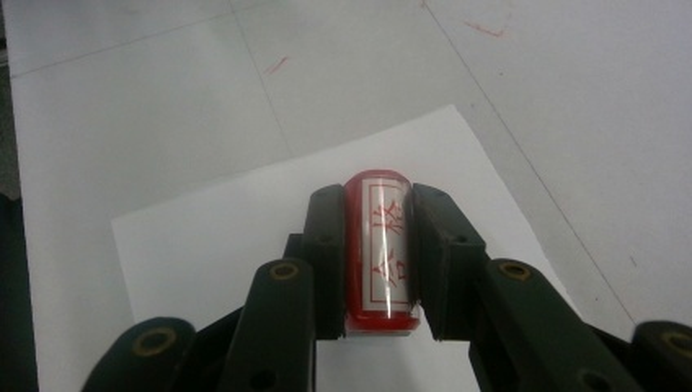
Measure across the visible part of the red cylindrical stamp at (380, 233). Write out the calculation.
Physical span ≈ 4.1 cm
Edge pixels: (380, 170), (382, 333)
Span in the image = √((382 − 380)² + (333 − 170)²) = 163 px
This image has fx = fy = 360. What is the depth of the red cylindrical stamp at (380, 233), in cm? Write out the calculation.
Distance = focal length × physical span / span in the image = 360 × 4.1 / 163 = 9.1 cm
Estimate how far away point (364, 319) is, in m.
0.082
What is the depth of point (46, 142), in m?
0.150
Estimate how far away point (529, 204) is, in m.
0.142
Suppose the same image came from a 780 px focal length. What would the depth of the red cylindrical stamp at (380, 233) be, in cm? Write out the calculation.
Distance = focal length × physical span / span in the image = 780 × 4.1 / 163 = 19.6 cm
